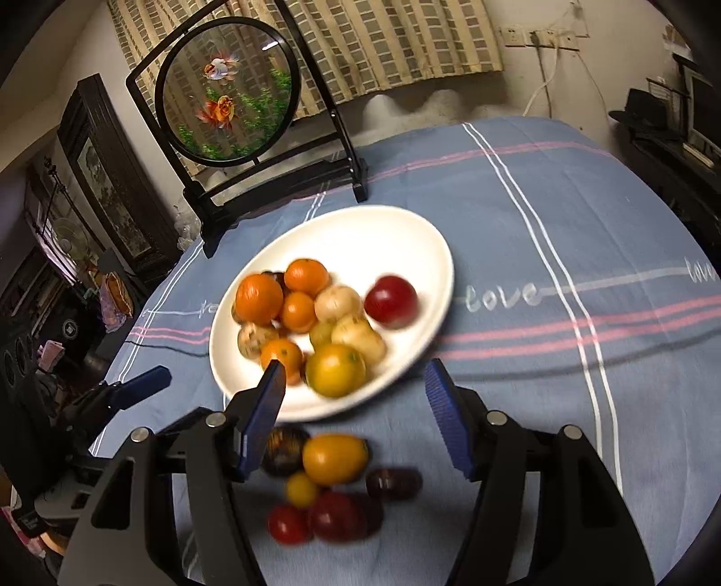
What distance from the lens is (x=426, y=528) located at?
11.8cm

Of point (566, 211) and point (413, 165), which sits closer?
point (566, 211)

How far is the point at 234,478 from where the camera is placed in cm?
6.1

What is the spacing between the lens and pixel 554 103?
0.65m

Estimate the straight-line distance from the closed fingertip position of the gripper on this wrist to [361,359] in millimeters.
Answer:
35

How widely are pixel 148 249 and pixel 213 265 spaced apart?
1375 millimetres

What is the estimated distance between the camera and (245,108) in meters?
0.37

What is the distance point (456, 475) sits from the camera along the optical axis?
0.14 m

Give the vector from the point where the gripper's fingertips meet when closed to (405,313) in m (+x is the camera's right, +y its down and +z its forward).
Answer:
(0.035, -0.022, 0.077)

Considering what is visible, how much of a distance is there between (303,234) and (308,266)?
93mm

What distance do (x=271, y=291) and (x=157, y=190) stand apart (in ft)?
5.43

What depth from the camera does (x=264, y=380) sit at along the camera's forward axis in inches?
3.87

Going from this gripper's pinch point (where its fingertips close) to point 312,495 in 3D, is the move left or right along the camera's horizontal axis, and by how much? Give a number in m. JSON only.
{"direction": "left", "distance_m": 0.030}

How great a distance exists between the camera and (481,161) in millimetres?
346

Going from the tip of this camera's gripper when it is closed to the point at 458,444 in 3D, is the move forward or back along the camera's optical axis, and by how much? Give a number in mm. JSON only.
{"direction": "back", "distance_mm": 55}

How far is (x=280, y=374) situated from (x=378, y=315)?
0.368ft

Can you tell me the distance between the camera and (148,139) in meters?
1.01

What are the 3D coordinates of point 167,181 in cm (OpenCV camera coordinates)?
(-109.4, -65.0, 123.2)

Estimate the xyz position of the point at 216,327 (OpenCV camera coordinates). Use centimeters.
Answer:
(-15.5, 3.7, 27.7)

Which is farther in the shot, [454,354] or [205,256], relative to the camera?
[205,256]

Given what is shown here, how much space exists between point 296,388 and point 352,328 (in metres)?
0.08

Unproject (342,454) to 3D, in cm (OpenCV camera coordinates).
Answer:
(-0.9, 9.8, 14.9)

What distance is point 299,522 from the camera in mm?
127

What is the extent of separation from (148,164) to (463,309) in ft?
5.77

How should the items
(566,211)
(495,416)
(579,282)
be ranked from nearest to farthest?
(495,416) < (579,282) < (566,211)

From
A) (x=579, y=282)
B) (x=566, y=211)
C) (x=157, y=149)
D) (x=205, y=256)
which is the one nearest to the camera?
(x=579, y=282)

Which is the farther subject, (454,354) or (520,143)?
(520,143)
